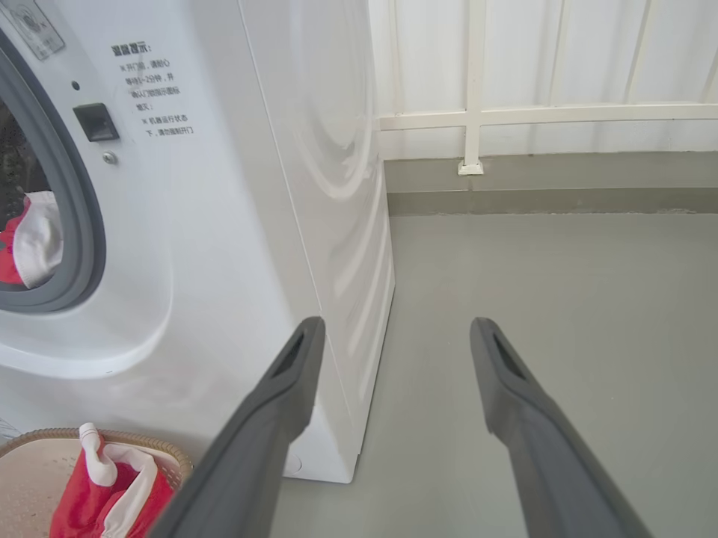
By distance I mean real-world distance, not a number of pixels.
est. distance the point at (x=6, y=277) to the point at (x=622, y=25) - 48.1 in
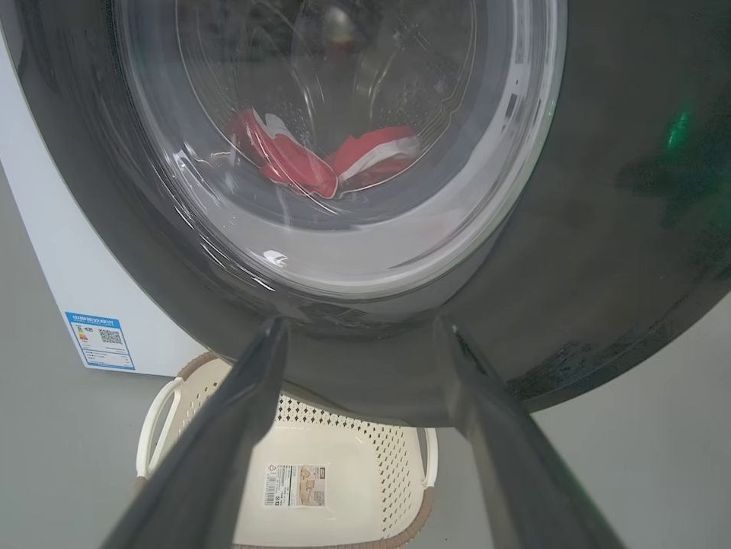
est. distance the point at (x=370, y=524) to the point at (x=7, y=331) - 25.4 in
